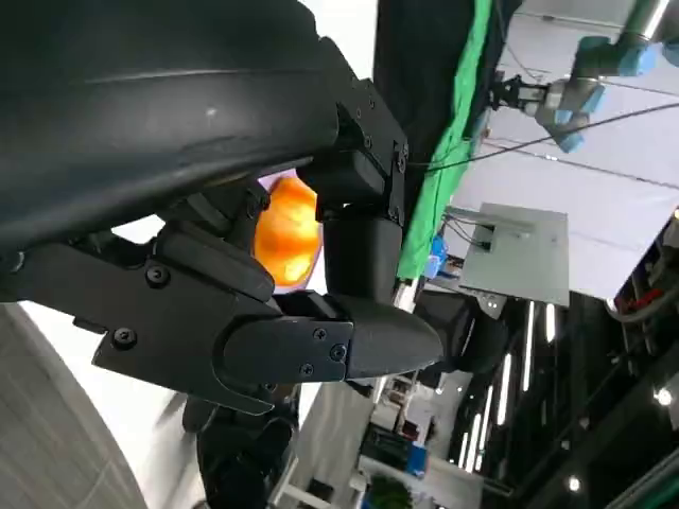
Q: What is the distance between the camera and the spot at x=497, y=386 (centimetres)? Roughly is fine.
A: 581
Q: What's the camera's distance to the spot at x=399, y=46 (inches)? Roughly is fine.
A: 31
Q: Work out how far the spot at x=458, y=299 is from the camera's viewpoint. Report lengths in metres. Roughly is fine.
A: 2.33
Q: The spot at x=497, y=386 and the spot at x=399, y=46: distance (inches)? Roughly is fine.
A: 230
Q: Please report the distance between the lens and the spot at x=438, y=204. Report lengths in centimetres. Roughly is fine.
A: 112
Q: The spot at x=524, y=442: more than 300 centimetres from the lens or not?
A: Yes
